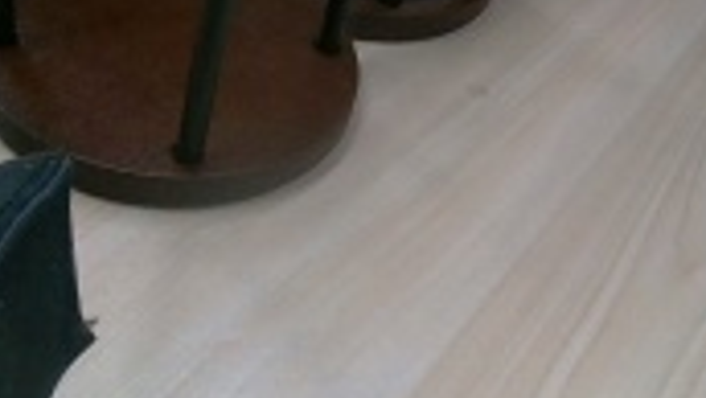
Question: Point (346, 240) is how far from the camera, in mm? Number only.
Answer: 229

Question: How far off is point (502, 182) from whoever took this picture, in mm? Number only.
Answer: 257

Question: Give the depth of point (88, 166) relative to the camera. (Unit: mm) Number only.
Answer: 213

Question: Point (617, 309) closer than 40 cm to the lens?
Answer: Yes.

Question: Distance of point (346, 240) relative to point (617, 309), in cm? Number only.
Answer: 7.2

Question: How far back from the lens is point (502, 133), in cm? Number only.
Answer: 27.3

